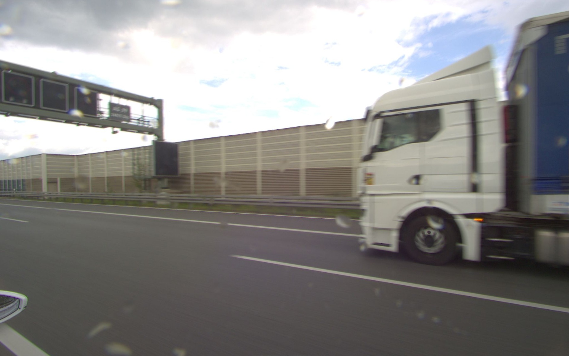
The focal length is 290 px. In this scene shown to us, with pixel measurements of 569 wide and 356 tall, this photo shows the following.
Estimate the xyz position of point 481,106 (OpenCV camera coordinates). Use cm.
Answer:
(345, -129, 510)

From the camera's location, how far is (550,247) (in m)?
4.59

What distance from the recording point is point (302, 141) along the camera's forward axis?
70.0 ft

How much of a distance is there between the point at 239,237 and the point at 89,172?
39.7 m

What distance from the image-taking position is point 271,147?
23.0 meters

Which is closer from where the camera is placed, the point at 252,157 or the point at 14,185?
the point at 252,157

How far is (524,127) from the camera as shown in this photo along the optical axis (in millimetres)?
4759

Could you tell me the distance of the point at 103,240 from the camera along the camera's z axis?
317 inches

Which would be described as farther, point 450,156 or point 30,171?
point 30,171

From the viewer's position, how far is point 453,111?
17.4 ft

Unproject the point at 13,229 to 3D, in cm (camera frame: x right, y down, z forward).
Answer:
(-938, 154, 1006)

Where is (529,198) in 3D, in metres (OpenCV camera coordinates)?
(4.01, 0.24, 4.77)

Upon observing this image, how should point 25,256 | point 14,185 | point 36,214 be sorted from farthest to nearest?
point 14,185
point 36,214
point 25,256

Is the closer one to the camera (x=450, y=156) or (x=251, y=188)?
(x=450, y=156)

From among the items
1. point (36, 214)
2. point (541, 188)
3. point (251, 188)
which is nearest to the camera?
point (541, 188)

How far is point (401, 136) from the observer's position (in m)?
5.85

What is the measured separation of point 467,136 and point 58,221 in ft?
48.8

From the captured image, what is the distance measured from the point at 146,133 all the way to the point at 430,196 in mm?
26687

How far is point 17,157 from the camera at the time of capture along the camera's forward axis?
43.0 meters

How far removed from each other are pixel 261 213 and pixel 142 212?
6.73 metres

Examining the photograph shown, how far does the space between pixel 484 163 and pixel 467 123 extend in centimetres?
74

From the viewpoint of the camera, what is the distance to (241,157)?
2468 cm

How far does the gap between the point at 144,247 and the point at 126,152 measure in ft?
103
